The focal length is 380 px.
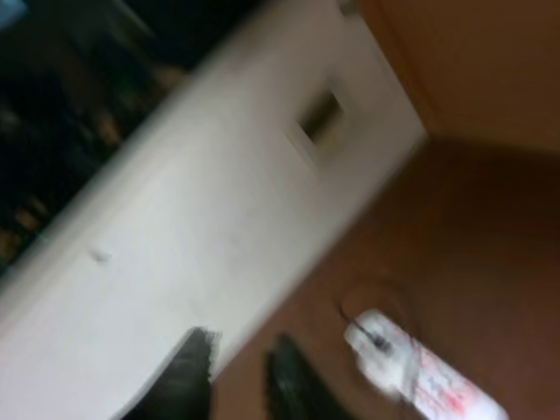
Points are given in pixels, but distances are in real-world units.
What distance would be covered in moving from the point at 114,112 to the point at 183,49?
5.27 inches

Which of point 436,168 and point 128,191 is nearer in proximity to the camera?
point 128,191

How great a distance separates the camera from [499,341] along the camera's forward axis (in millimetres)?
507

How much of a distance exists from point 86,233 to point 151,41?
28.9cm

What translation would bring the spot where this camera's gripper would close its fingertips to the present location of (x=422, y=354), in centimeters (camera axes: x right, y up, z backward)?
(19.8, -15.7, -42.8)

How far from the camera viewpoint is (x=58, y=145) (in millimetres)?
490

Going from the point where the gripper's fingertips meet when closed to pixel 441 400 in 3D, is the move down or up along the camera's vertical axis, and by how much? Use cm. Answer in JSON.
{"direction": "down", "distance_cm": 19.5}

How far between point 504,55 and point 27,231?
710 mm

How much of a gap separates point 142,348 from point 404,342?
1.372 feet

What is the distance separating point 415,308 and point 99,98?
553 mm

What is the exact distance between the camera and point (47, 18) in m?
0.444

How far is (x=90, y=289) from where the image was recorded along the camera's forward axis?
1.814 ft

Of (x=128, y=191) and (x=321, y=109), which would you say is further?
(x=321, y=109)

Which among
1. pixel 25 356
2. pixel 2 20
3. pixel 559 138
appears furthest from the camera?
pixel 559 138

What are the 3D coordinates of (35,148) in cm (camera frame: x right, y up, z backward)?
(-33.1, 8.3, -48.0)

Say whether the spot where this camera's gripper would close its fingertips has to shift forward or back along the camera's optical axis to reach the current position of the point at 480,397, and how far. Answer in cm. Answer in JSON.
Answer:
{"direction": "forward", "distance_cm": 36.6}

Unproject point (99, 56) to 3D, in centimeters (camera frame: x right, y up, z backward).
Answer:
(-24.1, 20.5, -48.2)

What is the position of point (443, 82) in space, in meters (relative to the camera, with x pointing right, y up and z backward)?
(0.271, 0.213, -0.656)

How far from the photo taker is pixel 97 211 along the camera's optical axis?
0.527 meters

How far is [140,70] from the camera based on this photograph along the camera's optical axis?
511 millimetres

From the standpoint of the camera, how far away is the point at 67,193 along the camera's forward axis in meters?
0.516

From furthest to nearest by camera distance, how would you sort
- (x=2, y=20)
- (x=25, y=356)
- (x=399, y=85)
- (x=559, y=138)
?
(x=399, y=85) > (x=559, y=138) > (x=25, y=356) > (x=2, y=20)

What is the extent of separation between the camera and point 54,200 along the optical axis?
51.2 centimetres

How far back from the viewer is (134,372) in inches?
24.95

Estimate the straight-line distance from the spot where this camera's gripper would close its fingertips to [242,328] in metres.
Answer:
0.665

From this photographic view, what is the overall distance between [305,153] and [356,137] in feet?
0.380

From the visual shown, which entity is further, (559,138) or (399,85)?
(399,85)
